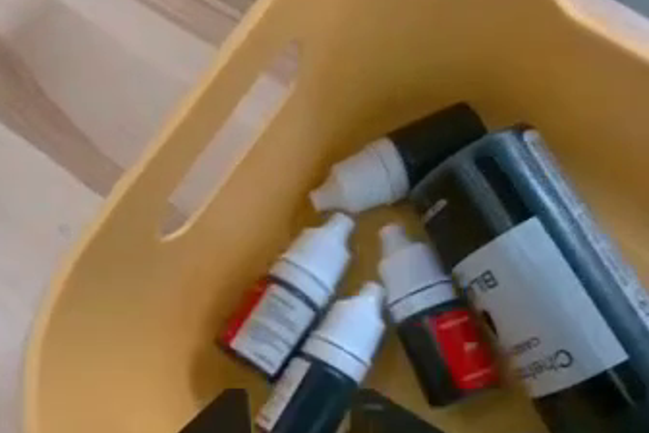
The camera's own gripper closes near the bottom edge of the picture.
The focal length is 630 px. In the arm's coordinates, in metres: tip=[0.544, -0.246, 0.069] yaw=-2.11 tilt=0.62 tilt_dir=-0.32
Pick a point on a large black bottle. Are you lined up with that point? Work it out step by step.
Large black bottle: at (545, 314)
Where the gripper would land, going straight down: (316, 425)
Gap right in the picture ~ 0.051 m
Gap up in the picture ~ 0.024 m
Picture right, in the arm's axes = (cos(yaw), sin(yaw)) = (cos(-2.11), sin(-2.11)) = (-0.513, -0.858)
Picture up, in the arm's axes = (-sin(yaw), cos(yaw)) = (0.858, -0.513)
Move = gap right * picture right + gap up * picture up = 0.051 * (-0.513, -0.858) + 0.024 * (0.858, -0.513) = (-0.006, -0.056) m
New position = tip + move = (0.544, -0.246) + (-0.006, -0.056) = (0.538, -0.302) m
Distance to move = sqrt((-0.006)**2 + (-0.056)**2) = 0.056 m
Lined up (within 0.02 m)? 0.056 >= 0.02, so no
